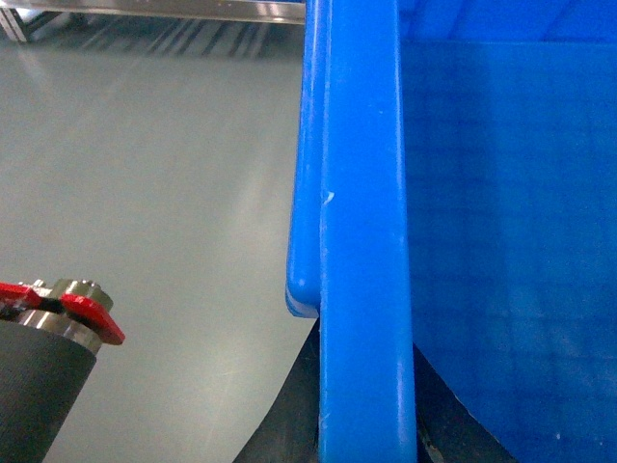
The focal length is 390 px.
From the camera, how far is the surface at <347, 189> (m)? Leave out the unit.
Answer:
0.069
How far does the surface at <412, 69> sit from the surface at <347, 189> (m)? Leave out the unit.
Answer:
0.233
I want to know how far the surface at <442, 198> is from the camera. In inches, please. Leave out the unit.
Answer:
9.6
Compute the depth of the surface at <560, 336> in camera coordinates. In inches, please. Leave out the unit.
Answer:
8.6
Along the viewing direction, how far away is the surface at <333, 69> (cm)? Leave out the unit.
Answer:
7.7
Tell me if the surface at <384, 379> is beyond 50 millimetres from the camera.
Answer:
yes
